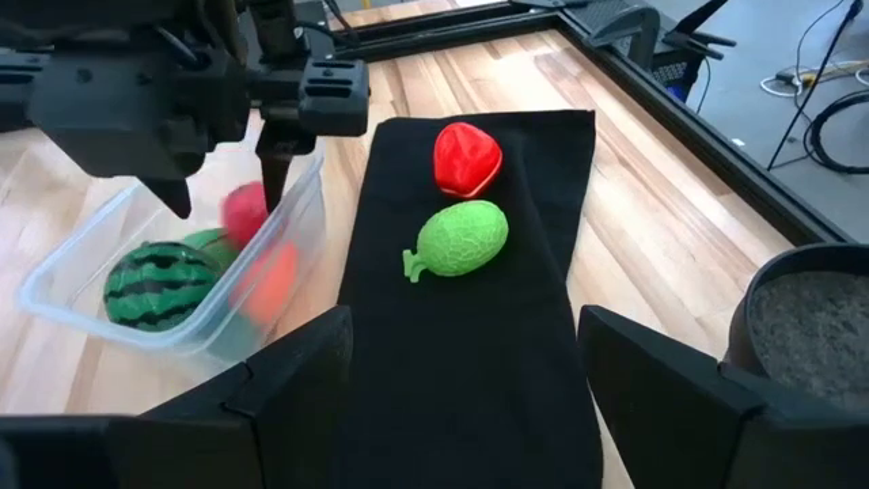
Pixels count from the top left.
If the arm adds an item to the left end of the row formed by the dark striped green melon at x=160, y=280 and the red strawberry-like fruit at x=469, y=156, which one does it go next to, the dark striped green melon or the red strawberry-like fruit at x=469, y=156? The dark striped green melon.
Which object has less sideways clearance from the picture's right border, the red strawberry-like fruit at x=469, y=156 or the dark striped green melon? The red strawberry-like fruit.
